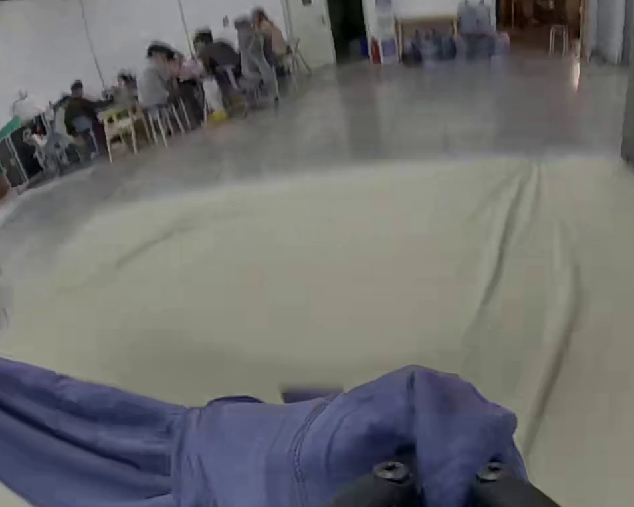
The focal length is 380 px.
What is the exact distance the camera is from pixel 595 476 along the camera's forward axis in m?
0.278

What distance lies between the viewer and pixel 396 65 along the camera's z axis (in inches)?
218.86

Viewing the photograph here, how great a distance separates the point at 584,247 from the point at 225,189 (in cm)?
102.5

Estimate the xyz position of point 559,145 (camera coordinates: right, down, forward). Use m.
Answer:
(1.551, -0.768, 2.083)

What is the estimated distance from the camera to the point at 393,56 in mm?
5710

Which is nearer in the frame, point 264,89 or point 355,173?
point 355,173

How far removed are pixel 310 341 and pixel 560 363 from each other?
0.373 m

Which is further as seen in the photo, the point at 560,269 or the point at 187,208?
the point at 187,208

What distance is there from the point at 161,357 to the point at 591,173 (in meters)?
1.067

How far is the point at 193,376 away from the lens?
23.60 inches

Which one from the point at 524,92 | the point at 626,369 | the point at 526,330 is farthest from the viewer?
the point at 524,92

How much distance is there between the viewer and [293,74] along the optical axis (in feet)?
19.869

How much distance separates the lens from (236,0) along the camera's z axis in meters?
5.871

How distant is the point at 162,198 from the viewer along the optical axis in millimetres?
1349

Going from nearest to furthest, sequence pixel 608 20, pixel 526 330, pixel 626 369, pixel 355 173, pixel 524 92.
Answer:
1. pixel 626 369
2. pixel 526 330
3. pixel 355 173
4. pixel 524 92
5. pixel 608 20

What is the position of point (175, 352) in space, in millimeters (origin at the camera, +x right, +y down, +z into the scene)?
(-266, 169, 660)

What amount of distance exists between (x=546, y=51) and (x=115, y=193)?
22.997 feet

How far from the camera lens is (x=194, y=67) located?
4352 mm

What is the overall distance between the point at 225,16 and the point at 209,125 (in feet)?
9.817

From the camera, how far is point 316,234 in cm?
83.8

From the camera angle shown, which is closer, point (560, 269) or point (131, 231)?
point (560, 269)

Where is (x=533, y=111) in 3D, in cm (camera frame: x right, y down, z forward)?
(178.3, -129.4, 276.0)

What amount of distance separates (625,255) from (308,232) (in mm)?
658
